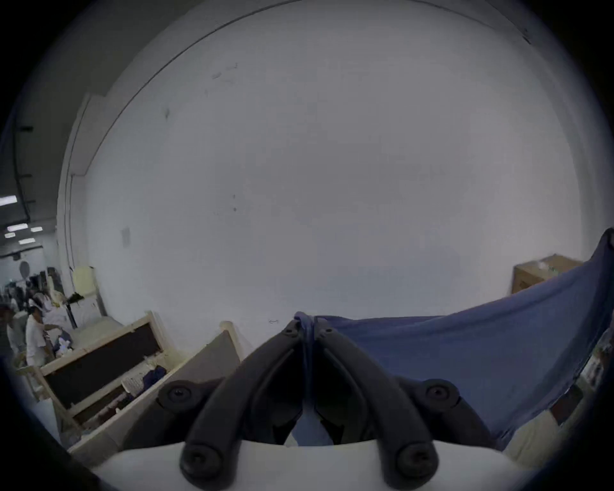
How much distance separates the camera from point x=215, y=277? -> Approximately 84.5 cm.
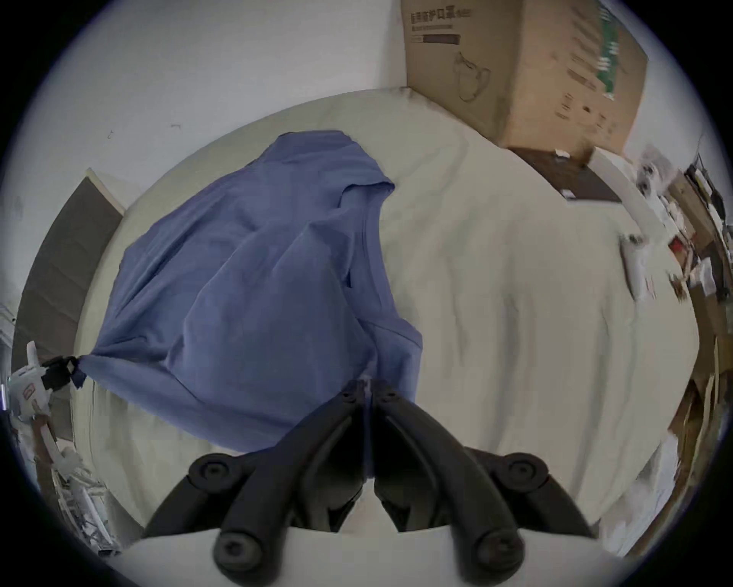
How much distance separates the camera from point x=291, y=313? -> Approximately 18.1 cm.
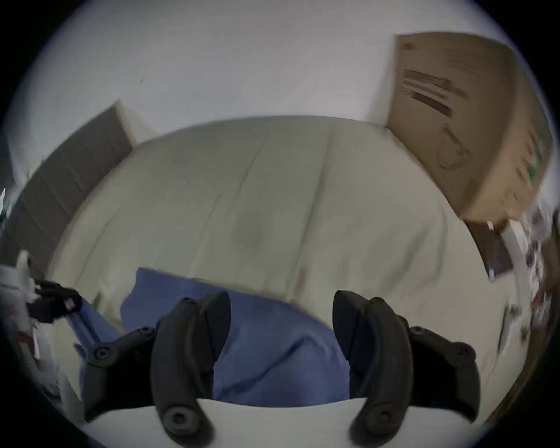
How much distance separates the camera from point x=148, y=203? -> Approximately 31.2 cm.
